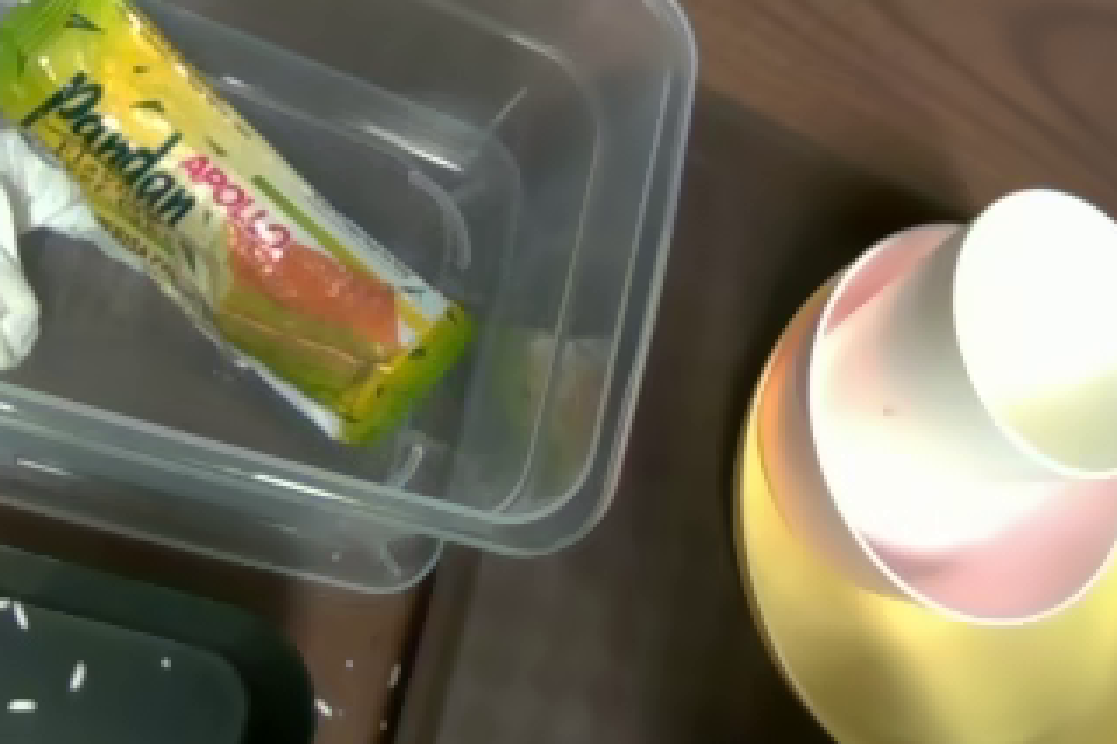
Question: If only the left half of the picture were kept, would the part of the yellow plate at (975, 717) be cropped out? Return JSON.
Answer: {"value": "yes"}

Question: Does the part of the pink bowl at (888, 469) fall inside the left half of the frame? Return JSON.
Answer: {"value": "no"}

